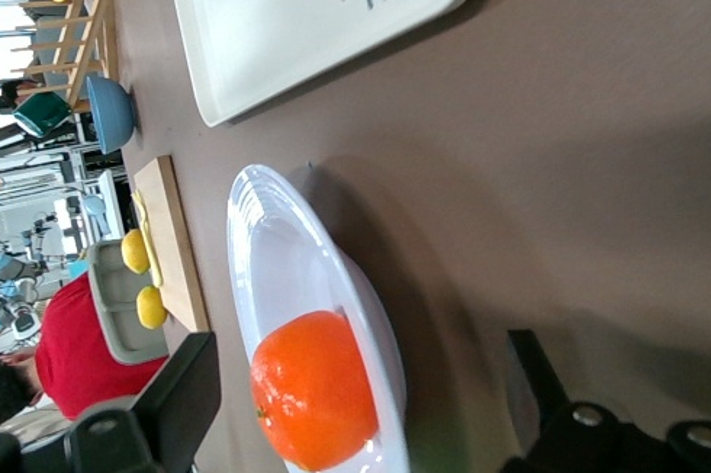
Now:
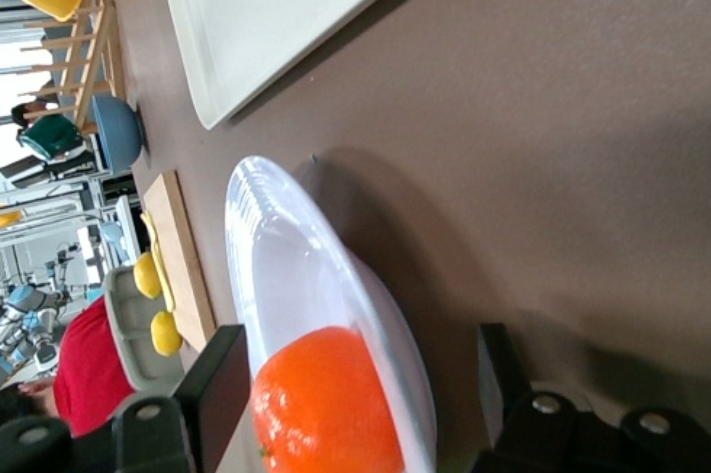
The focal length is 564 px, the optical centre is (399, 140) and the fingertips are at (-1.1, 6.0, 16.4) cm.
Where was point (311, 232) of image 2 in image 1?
[306, 232]
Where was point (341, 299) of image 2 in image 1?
[330, 287]
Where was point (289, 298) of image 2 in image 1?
[283, 283]
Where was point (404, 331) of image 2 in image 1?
[381, 314]
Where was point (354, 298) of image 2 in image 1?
[342, 288]
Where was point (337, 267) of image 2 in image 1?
[328, 262]
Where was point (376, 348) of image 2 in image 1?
[359, 330]
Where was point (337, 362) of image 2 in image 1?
[325, 340]
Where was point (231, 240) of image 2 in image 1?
[231, 231]
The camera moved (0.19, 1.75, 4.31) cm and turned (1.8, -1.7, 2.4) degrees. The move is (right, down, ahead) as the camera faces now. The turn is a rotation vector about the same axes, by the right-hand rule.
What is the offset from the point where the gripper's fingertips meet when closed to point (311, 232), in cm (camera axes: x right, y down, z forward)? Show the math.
In image 1: (306, 232)
Lens distortion: small
With the camera's turn undone = (306, 232) rotated by (-1.8, 1.7, -2.4) degrees = (327, 253)
Shift in y = 253 - 232 = 21 px
Pixels from centre = 253 - 140 = 113 px
Depth = (focal length * move down - pixels from centre * move ahead) / shift = (564 * 1.75 - 113 * 4.31) / 21 = (987 - 487.03) / 21 = 499.97 / 21 = 23.8 cm
Right of the camera = (x - centre x) * depth / focal length = (311 - 399) * 23.8 / 564 = -3.7 cm
Down from the camera = (y - centre y) * depth / focal length = (232 - 140) * 23.8 / 564 = 3.9 cm
From the fingertips = (right, down, depth) - fingertips = (-3.7, 3.9, 23.8) - (-1.1, 6.0, 16.4) = (-2.6, -2.1, 7.4) cm
Would the fingertips close on that exact spot? no
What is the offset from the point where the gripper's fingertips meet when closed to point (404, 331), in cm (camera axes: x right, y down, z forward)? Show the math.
In image 1: (381, 314)
Lens distortion: small
With the camera's turn undone = (381, 314) rotated by (-1.8, 1.7, -2.4) degrees = (405, 334)
Shift in y = 334 - 331 = 3 px, too small to triangulate
Depth ≈ 22.3 cm
Right of the camera = (x - centre x) * depth / focal length = (404 - 399) * 22.3 / 564 = 0.2 cm
Down from the camera = (y - centre y) * depth / focal length = (331 - 140) * 22.3 / 564 = 7.6 cm
From the fingertips = (right, down, depth) - fingertips = (0.2, 7.6, 22.3) - (-1.1, 6.0, 16.4) = (1.3, 1.6, 5.9) cm
Would the fingertips close on that exact spot? no
